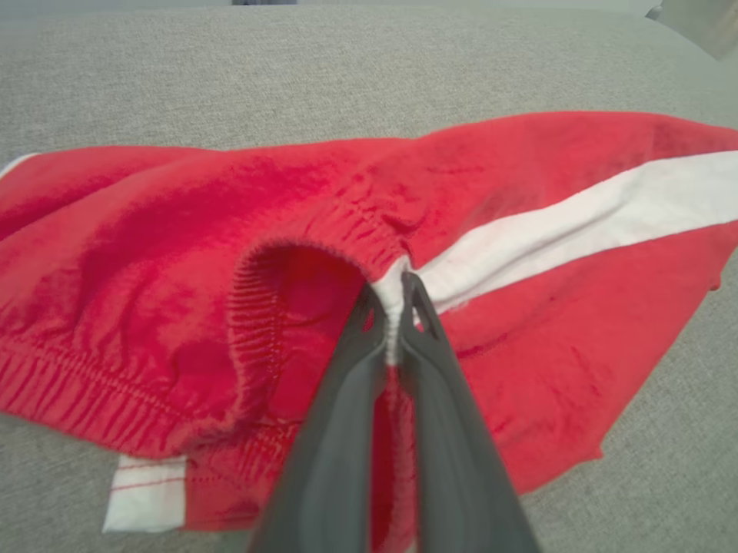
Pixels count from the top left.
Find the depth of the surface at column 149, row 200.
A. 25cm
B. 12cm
B
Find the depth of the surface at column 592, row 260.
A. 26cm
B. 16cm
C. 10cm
B
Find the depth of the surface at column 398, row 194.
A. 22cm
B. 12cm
B
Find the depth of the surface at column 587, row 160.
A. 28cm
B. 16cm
B
